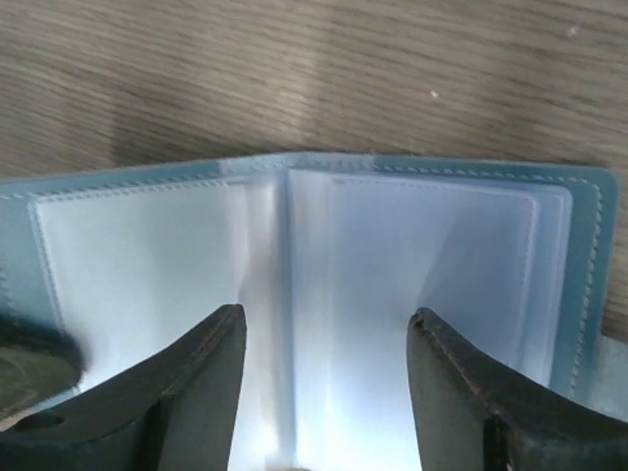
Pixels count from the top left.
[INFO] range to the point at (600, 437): 0.065 metres.
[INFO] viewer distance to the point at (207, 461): 0.104 metres.
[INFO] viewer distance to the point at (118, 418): 0.076 metres.
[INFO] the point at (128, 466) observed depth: 0.066 metres.
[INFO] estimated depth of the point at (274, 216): 0.148 metres.
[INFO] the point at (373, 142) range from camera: 0.146 metres.
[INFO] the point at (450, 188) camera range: 0.137 metres.
